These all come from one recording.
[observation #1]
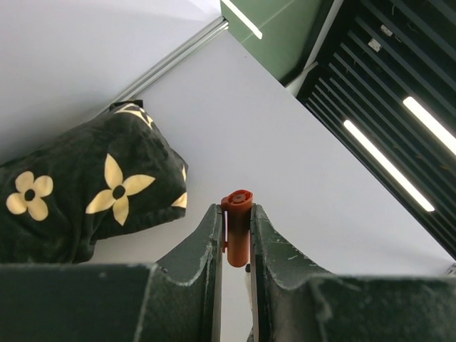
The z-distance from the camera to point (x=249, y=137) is 94 centimeters.
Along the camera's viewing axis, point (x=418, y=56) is 186 centimeters out.
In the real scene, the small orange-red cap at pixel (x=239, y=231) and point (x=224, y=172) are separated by 77 centimeters, point to point.
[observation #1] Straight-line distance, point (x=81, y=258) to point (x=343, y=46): 239 centimeters.
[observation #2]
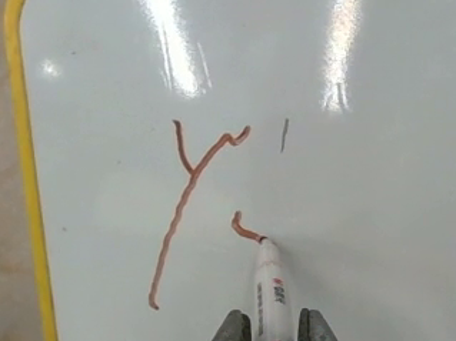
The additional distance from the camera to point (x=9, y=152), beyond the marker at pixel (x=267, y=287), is 39 centimeters.
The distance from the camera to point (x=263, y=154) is 21 centimeters.
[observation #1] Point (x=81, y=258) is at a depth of 71 centimeters.
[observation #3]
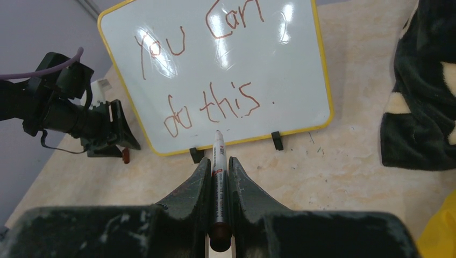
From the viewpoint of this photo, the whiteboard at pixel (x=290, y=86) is 36 centimeters away.
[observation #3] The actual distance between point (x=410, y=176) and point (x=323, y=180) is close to 11 centimeters.
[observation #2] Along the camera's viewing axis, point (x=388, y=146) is 20 centimeters out.
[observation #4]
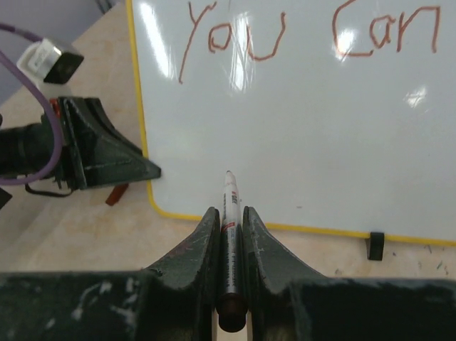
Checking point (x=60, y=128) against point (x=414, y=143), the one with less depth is point (x=414, y=143).
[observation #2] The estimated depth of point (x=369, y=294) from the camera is 21 centimeters.
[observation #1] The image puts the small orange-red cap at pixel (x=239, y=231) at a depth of 15 centimeters.
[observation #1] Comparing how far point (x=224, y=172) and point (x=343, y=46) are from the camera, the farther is point (x=343, y=46).
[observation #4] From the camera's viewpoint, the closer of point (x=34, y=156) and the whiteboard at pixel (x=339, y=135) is the whiteboard at pixel (x=339, y=135).
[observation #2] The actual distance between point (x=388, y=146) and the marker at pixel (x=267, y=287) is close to 7 centimeters.
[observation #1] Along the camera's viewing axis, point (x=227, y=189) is 91 centimeters out.
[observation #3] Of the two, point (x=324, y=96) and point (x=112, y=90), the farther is point (x=112, y=90).
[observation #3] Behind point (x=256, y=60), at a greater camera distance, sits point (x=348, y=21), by 15 centimeters.
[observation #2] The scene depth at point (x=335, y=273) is 21 centimeters.
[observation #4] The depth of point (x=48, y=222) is 43 centimeters.
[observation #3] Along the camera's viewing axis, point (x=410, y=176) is 31 centimeters out.
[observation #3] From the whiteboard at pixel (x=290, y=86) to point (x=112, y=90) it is 62 centimeters.
